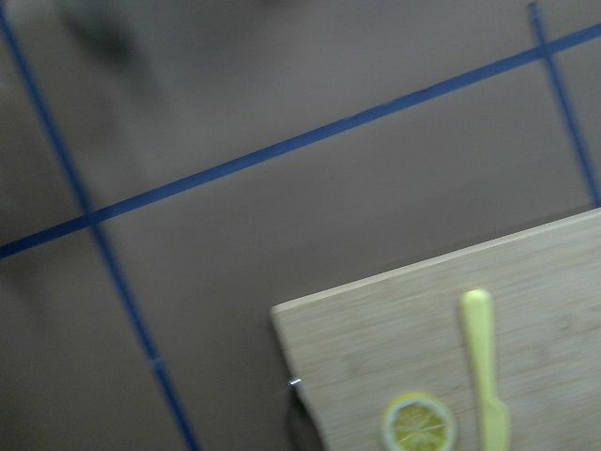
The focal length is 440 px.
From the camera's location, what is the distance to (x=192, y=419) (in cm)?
38.7

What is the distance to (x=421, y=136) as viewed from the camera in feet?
1.186

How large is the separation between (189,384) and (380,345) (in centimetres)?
17.1

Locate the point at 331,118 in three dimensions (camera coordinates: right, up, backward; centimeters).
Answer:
(2.6, 9.0, -36.1)

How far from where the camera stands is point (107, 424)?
0.389 metres

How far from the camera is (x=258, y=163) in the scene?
36.5 centimetres

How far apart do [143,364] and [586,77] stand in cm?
44.4

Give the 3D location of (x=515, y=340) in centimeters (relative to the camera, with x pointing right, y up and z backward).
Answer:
(17.6, -9.3, -35.9)

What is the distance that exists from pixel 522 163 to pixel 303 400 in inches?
10.64

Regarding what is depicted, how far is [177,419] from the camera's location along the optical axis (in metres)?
0.387

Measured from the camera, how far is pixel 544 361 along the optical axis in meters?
0.360

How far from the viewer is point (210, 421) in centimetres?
38.7

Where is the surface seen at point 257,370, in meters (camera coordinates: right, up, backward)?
(-0.038, -0.125, -0.382)

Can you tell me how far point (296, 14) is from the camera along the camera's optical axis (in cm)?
35.4

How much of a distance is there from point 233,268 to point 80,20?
0.787ft

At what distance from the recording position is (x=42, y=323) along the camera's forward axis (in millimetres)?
381

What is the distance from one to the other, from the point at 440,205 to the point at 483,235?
4.4cm

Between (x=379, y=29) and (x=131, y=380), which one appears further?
(x=131, y=380)

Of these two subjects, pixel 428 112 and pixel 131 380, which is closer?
pixel 428 112

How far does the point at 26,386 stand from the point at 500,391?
0.410 m
